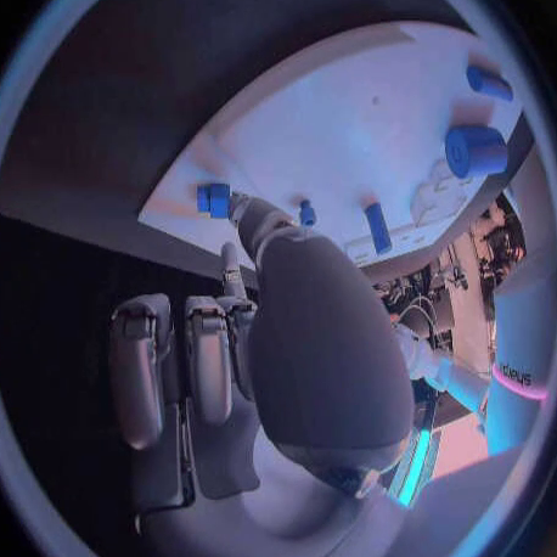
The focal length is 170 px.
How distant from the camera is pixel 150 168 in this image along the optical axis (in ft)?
0.27

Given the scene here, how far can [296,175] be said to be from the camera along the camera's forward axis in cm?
9.9

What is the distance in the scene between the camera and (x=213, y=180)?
104 mm

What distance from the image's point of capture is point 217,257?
22.7cm

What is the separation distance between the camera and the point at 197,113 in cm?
6.6

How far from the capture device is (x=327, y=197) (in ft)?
0.41

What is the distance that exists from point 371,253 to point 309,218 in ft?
0.71

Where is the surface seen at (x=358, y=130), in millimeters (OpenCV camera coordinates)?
(45, -65, 71)

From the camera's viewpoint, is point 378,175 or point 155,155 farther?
point 378,175

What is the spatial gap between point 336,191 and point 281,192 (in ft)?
0.14

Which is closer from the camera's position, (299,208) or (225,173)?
(225,173)

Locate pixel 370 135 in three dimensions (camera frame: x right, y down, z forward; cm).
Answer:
(5.4, -6.6, 7.3)

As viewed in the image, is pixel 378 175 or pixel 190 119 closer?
pixel 190 119

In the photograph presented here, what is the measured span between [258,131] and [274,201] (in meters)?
0.05

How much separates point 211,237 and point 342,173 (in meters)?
0.14

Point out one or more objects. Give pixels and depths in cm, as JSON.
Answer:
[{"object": "short blue peg", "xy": [377, 226], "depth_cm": 13.3}]

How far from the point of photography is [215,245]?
0.19 meters

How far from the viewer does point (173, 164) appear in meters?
0.08
